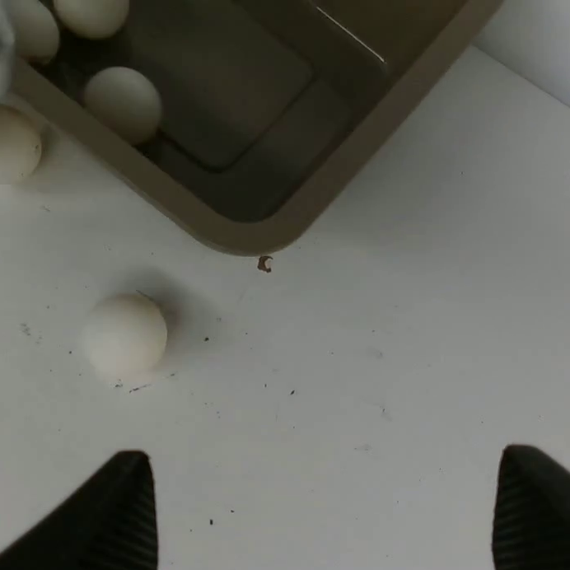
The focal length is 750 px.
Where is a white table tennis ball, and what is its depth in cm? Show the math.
Position in the image: (120, 95)
Edges: (94, 77), (158, 126)
Size in pixels = √((158 - 94)² + (126 - 77)²) = 81 px
Actual size ≈ 4.0 cm
Depth = focal length · actual size / size in pixels = 750 · 4.0 / 81 = 37.0 cm
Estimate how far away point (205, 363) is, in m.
0.391
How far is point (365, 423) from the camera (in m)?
0.397
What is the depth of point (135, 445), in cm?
37.1
